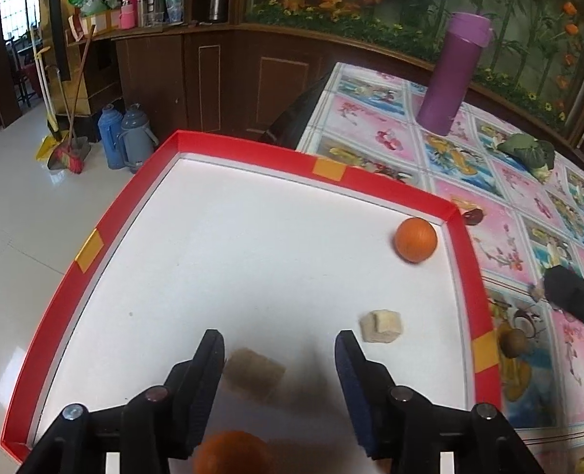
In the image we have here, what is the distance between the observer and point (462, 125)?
0.49m

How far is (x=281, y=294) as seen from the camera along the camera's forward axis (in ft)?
0.59

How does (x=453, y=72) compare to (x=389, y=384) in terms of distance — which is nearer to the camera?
(x=389, y=384)

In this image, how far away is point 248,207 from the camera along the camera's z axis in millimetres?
224

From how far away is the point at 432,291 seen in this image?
20.7 centimetres

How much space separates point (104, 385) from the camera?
0.12 metres

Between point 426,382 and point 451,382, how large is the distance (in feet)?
0.07

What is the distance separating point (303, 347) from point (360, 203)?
0.14 meters

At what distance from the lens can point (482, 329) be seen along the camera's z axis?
0.557ft

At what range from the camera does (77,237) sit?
1.12 m

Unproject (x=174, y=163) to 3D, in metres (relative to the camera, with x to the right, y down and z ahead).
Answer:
(-0.103, -0.067, 0.243)

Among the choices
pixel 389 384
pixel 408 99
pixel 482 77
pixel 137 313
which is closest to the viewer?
pixel 389 384

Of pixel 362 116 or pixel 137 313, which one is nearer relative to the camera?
pixel 137 313

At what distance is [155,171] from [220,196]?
0.06 metres

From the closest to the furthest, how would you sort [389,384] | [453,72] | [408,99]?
[389,384] < [453,72] < [408,99]

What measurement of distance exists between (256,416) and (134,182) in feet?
0.56

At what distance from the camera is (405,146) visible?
375 mm

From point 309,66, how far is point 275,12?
0.33 metres

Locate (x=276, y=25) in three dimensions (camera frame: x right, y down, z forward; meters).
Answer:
(-0.058, -0.986, 1.120)

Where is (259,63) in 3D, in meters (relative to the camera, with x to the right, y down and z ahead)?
(-0.143, -0.832, 1.238)

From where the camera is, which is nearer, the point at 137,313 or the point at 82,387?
the point at 82,387

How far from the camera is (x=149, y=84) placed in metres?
1.25

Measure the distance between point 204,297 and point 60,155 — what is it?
1970 millimetres
